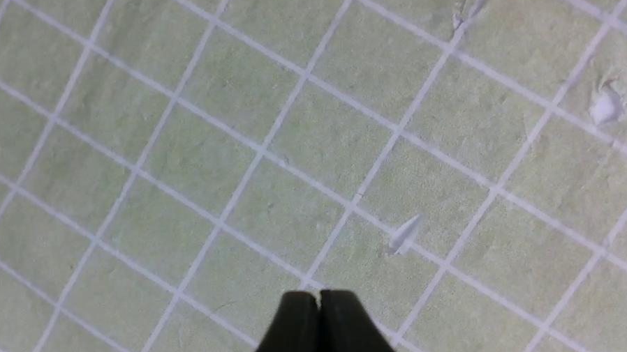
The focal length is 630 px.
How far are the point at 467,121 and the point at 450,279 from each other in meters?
0.07

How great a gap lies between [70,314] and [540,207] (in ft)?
0.75

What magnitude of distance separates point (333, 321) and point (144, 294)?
0.737ft

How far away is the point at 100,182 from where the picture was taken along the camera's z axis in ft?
0.99

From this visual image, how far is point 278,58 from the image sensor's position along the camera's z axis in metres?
0.28

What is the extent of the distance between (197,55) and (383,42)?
0.08m

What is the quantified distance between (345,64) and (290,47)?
0.03m

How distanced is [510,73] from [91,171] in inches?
7.75

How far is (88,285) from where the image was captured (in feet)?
1.01

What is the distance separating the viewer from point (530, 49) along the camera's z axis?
0.26 metres

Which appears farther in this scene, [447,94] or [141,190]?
[141,190]

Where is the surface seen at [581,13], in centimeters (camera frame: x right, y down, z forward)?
(10.8, -6.6, 25.9)

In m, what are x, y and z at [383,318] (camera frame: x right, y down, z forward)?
(0.032, 0.065, 0.287)

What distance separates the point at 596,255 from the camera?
268 mm

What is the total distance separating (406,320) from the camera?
11.22 inches

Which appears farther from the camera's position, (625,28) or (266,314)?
(266,314)

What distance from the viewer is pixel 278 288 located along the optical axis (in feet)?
0.96

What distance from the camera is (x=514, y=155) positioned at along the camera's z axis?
270mm

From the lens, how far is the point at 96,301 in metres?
0.31

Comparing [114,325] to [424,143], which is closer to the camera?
[424,143]

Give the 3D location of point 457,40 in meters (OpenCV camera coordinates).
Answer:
(0.061, -0.057, 0.268)
